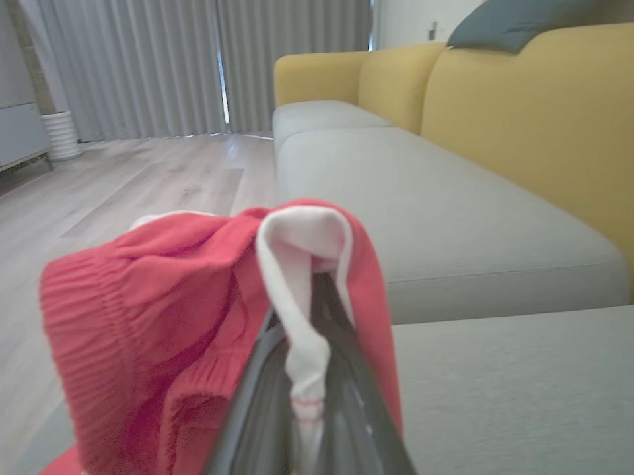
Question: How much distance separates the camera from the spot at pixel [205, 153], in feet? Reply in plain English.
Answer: The depth is 8.7 ft.

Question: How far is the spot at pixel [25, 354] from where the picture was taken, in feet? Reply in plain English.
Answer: The camera is 2.5 ft from the spot at pixel [25, 354].

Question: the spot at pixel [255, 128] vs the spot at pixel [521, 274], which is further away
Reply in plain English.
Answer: I think the spot at pixel [255, 128].

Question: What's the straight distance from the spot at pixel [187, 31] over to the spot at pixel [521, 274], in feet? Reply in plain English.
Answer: That's roughly 11.6 ft.

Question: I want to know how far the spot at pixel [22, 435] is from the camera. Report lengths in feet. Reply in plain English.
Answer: Its depth is about 1.9 ft.

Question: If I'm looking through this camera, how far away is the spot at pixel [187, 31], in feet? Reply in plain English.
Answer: 9.8 ft from the camera.

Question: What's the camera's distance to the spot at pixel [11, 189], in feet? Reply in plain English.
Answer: It's about 6.5 ft away.

